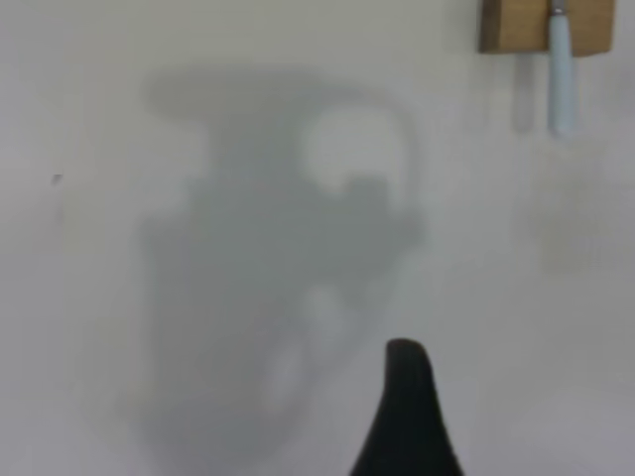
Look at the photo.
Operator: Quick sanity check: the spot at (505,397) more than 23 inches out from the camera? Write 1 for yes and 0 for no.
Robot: 0
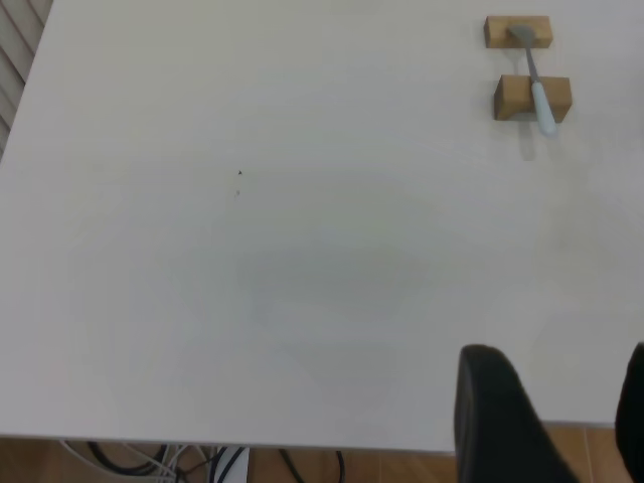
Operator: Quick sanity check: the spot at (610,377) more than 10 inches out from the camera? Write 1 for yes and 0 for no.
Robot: 1
